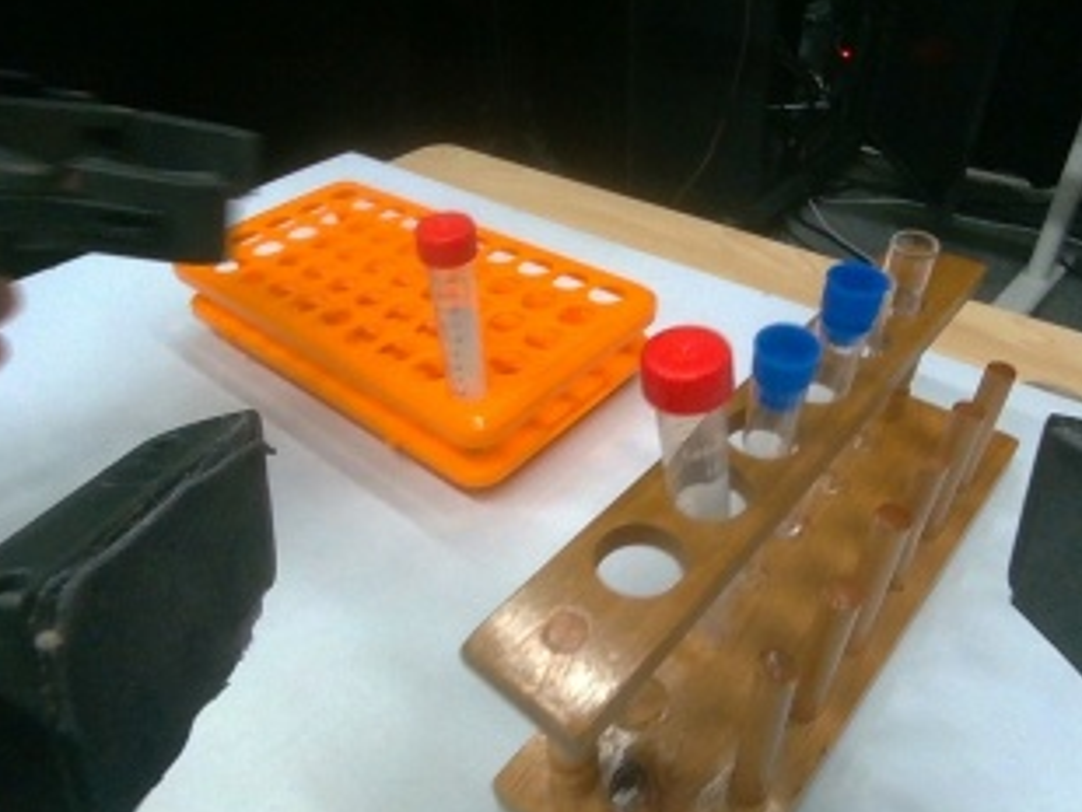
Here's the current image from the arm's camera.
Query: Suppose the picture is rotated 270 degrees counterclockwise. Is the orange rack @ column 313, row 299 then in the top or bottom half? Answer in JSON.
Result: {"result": "top"}
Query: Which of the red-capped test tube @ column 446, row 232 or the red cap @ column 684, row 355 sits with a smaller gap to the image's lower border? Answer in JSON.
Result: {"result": "the red cap"}
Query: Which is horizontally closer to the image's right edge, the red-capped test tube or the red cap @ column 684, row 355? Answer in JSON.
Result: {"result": "the red cap"}
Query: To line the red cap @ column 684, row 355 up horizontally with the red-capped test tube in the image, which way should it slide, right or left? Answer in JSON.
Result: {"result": "left"}
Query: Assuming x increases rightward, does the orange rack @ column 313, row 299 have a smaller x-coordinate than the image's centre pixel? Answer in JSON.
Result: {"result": "yes"}
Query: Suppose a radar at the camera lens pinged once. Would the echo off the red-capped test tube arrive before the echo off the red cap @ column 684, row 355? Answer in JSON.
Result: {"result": "no"}
